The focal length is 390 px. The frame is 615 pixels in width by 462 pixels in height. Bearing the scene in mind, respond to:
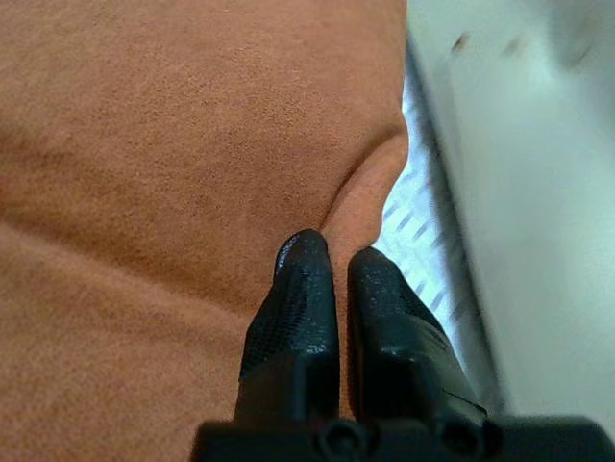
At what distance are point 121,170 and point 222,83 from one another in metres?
0.040

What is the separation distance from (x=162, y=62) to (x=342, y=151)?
0.057 meters

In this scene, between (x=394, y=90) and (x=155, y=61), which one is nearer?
(x=155, y=61)

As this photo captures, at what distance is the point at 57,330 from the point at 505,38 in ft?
1.113

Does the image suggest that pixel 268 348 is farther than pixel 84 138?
No

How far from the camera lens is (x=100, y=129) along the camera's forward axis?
93 mm

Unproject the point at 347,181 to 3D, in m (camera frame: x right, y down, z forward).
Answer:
(0.012, -0.014, 0.118)

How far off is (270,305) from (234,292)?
0.115ft

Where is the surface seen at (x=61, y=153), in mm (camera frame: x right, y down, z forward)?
(-56, -17, 89)

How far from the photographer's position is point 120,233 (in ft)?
0.292

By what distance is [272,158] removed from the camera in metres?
0.113

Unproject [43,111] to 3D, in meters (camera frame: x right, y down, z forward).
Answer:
(-0.061, -0.027, 0.090)

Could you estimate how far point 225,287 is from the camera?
3.98 inches

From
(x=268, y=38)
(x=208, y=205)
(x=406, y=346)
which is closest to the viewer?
(x=406, y=346)

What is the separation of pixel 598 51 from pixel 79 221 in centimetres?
27.5

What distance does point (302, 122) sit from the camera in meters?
0.120

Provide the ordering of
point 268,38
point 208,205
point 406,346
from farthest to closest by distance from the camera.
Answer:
point 268,38, point 208,205, point 406,346

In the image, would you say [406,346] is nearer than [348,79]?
Yes

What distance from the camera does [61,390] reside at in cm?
7.9

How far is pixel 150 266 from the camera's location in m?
0.092

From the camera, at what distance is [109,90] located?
0.097 m

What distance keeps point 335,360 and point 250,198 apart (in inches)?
2.32

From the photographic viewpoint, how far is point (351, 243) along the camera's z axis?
98 millimetres
